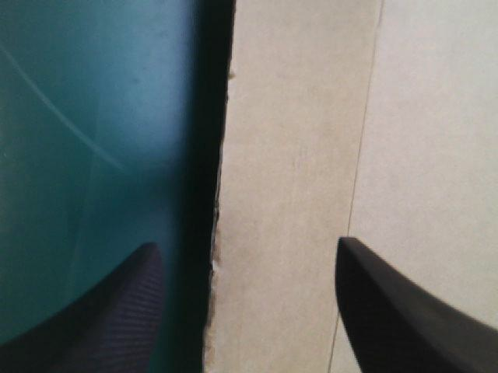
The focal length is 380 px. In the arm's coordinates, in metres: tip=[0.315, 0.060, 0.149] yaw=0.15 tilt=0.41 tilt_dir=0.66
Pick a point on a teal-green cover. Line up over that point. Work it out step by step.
Teal-green cover: pixel (92, 116)
Going straight down, the gripper lands at: (192, 206)
Gap right in the picture ≈ -0.042 m
Gap up in the picture ≈ 0.048 m
Picture right, in the arm's axes = (cos(yaw), sin(yaw)) = (cos(0.15), sin(0.15)) = (0.989, 0.149)
Picture up, in the arm's axes = (-sin(yaw), cos(yaw)) = (-0.149, 0.989)
Move = gap right * picture right + gap up * picture up = -0.042 * (0.989, 0.149) + 0.048 * (-0.149, 0.989) = (-0.049, 0.041) m
Goal = tip + move = (0.315, 0.060) + (-0.049, 0.041) = (0.266, 0.101) m
Distance to move = sqrt((-0.049)^2 + 0.041^2) = 0.064 m
Lined up already (within 0.02 m)? 0.064 >= 0.02, so no
